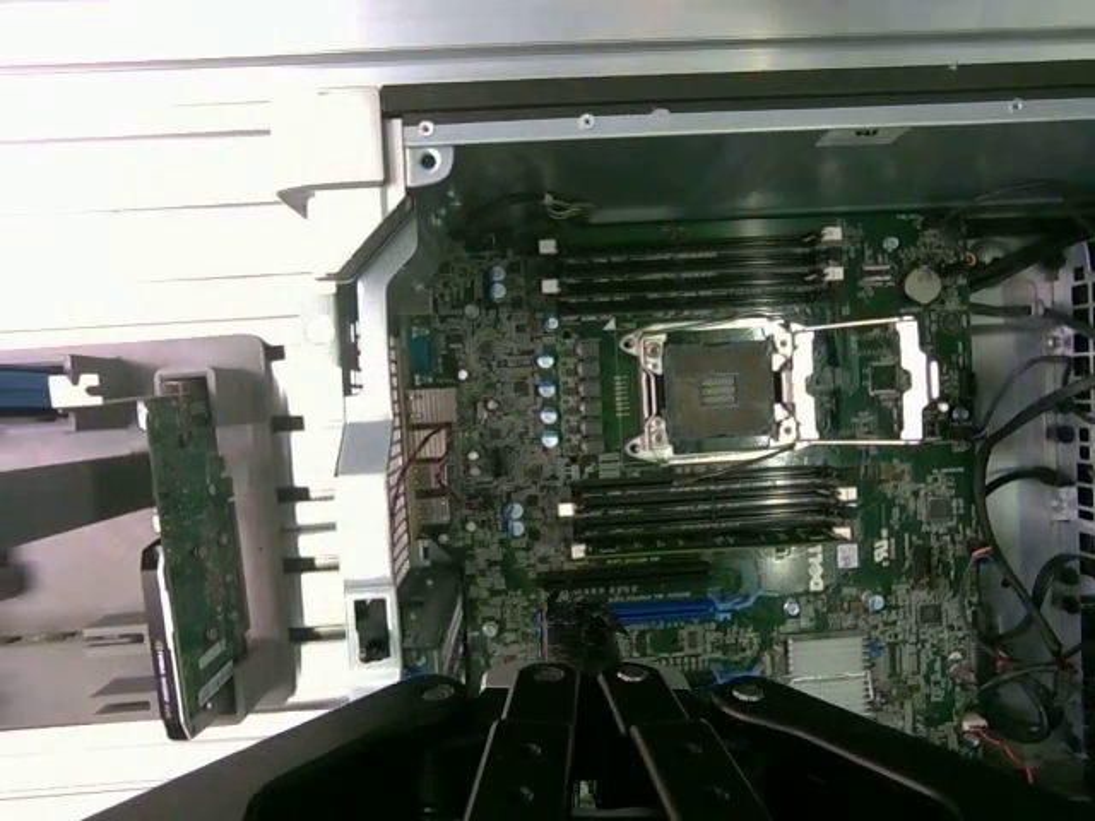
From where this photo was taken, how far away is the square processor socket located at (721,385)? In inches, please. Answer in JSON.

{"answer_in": 14.2}

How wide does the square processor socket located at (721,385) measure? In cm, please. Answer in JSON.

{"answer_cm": 5.9}

